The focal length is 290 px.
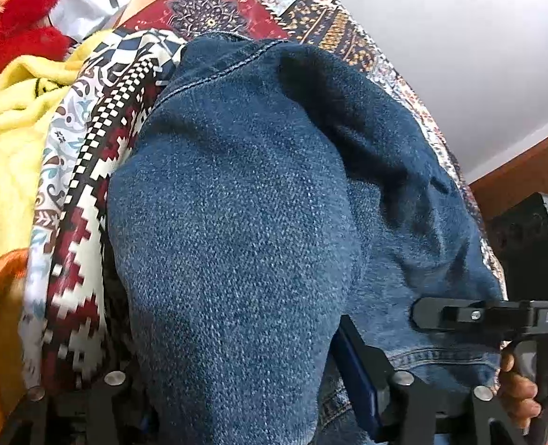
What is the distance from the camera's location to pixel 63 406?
0.177 ft

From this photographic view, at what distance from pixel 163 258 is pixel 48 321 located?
0.06m

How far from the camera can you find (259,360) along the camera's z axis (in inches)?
2.94

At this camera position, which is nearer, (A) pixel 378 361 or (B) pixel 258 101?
(A) pixel 378 361

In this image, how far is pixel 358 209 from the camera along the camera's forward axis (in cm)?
11.9

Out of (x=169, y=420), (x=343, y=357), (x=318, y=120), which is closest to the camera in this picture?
(x=169, y=420)

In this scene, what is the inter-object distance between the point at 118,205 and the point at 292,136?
67 mm

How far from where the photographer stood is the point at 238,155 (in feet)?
0.31

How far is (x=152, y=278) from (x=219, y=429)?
0.164 ft

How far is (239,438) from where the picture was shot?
0.07 meters

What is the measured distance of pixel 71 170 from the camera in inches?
4.11

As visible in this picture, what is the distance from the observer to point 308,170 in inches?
3.74

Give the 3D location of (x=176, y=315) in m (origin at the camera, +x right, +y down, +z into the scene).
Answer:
(-0.028, 0.026, 0.076)

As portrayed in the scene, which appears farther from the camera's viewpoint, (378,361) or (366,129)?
(366,129)

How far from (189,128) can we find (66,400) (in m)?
0.10

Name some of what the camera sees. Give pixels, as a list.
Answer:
- bedspread (79,274)

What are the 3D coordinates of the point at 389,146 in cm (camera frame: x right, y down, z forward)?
(4.8, -3.2, 11.1)

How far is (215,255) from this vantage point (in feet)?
0.27
